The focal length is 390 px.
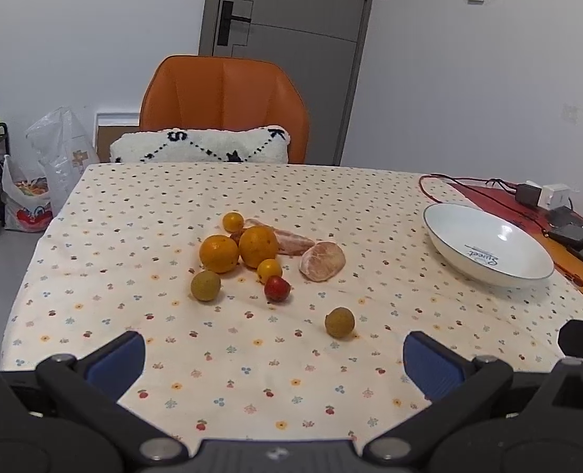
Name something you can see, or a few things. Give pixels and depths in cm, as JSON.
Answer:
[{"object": "orange chair", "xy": [223, 101], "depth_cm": 106.2}, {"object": "floral cloth", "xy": [229, 364], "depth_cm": 28.3}, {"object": "brown-green fruit", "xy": [205, 285], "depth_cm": 33.7}, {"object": "empty white bowl", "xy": [489, 251], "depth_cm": 52.9}, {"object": "red fruit", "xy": [277, 289], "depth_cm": 35.4}]

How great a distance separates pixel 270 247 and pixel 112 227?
0.635 ft

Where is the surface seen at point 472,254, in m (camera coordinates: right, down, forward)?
(0.256, 0.024, 0.514)

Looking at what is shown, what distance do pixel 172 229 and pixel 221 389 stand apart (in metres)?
0.237

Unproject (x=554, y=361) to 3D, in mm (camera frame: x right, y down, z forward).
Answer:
(282, 132, 332)

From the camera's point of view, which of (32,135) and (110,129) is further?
(110,129)

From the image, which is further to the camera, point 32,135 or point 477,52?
point 32,135

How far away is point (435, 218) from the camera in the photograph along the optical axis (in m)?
0.541

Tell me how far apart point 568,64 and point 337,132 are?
146.3 centimetres

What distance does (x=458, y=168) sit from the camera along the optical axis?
1397 mm

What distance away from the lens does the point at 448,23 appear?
1.351 meters

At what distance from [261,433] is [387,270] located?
0.265 m

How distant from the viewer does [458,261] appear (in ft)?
1.457

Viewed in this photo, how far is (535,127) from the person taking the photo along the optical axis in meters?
1.032

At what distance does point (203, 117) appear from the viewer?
1.031m

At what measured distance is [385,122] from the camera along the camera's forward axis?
1.844 metres

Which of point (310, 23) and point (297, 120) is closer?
point (297, 120)

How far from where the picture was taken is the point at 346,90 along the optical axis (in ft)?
6.887
